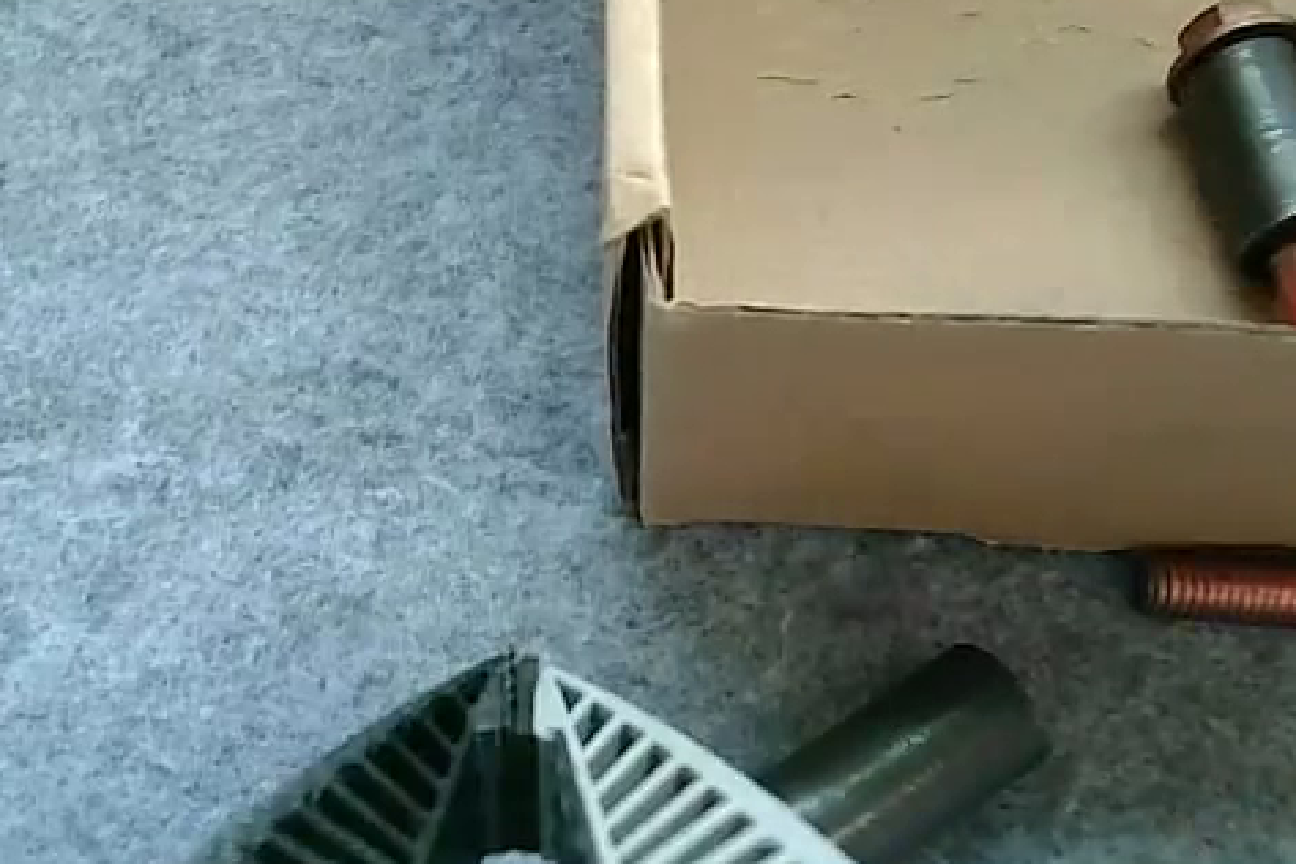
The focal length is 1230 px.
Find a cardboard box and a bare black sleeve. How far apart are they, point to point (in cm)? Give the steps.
Cardboard box: at (939, 425), depth: about 13.6 cm
Bare black sleeve: at (911, 756), depth: about 14.4 cm
Gap in the image plane: about 3.8 cm
Depth gap = 14.4 - 13.6 = 0.8 cm
Distance = sqrt(gap in the image plane^2 + depth gap^2) = sqrt(3.8^2 + 0.8^2) = 3.9 cm
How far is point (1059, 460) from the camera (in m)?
0.142
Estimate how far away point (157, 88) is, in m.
0.210
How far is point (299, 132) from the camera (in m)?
0.205
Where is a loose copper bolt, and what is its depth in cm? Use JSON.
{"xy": [1280, 591], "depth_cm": 15.7}
